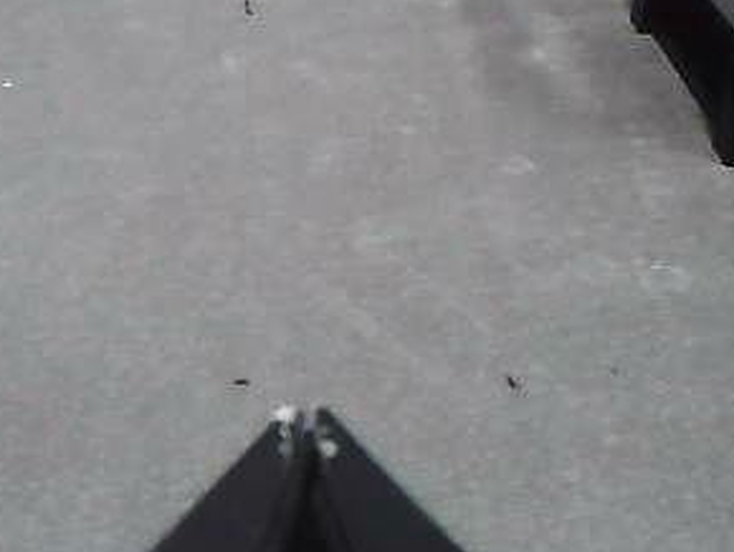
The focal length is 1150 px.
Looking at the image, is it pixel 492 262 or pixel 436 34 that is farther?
pixel 436 34

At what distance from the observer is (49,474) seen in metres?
0.285

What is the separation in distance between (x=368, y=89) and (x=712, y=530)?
0.228 meters

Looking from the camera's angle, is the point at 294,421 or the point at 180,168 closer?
the point at 294,421

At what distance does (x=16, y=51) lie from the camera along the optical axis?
470mm

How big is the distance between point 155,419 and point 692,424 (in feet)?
0.453

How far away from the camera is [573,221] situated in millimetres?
373

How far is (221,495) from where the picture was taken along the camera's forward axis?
108 mm

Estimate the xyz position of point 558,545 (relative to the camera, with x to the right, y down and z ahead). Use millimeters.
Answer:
(44, 62, 270)

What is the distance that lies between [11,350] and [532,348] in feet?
0.480

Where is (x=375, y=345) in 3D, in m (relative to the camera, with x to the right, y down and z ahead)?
(0.002, 0.020, 0.325)

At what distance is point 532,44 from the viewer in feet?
1.557

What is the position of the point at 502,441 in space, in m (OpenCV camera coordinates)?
(0.034, 0.042, 0.296)

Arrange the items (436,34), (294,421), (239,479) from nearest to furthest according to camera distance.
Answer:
(239,479)
(294,421)
(436,34)

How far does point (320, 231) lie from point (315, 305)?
3.7 cm

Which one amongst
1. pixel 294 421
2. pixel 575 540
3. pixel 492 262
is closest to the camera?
pixel 294 421

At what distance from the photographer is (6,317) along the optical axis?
1.089ft

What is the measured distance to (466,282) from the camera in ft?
1.139

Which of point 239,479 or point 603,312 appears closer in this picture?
point 239,479

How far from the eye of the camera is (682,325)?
0.333 m

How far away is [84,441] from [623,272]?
0.167 meters

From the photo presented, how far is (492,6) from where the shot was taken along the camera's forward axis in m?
0.505

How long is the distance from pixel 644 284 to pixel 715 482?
76 mm
